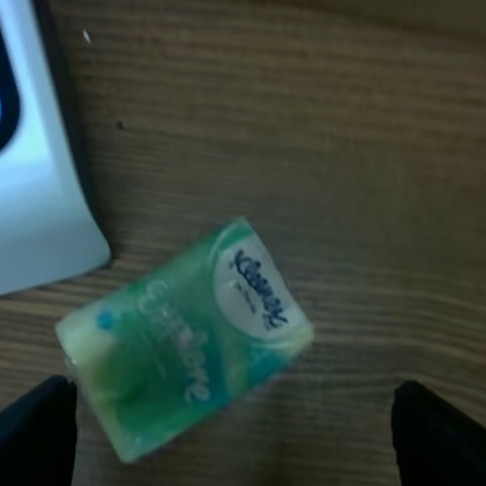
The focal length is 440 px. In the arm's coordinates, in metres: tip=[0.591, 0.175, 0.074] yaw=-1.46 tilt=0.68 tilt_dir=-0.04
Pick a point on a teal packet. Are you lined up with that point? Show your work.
Teal packet: pixel (182, 339)
Spot straight below the gripper: (228, 383)
Gap right in the image ≈ -0.016 m
Gap up in the image ≈ 0.014 m
Image right, in the arm's axes = (cos(yaw), sin(yaw)) = (cos(-1.46), sin(-1.46)) = (0.111, -0.994)
Image up, in the arm's axes = (-sin(yaw), cos(yaw)) = (0.994, 0.111)
Move = gap right · image right + gap up · image up = -0.016 · (0.111, -0.994) + 0.014 · (0.994, 0.111) = (0.012, 0.017) m
Target = tip + move = (0.591, 0.175) + (0.012, 0.017) = (0.603, 0.192) m
Length of the move = √(0.012² + 0.017²) = 0.021 m
Lined up (within 0.02 m)? 0.021 ≥ 0.02, so no
